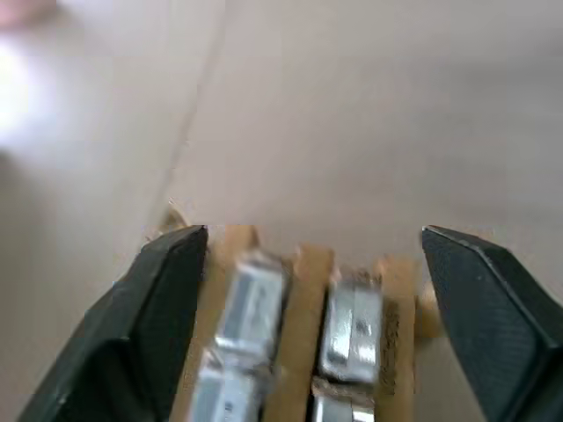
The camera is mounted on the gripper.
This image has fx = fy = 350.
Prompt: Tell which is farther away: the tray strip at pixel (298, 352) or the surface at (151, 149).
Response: The surface at (151, 149).

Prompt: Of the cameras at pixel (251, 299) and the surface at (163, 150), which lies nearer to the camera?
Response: The cameras at pixel (251, 299).

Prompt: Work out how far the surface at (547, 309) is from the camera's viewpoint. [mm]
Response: 60 mm.

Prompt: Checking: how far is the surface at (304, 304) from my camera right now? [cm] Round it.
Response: 16 cm.

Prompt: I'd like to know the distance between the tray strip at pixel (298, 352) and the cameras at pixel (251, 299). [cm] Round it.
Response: 3 cm.

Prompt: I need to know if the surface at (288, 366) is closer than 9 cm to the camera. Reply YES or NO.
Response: NO.

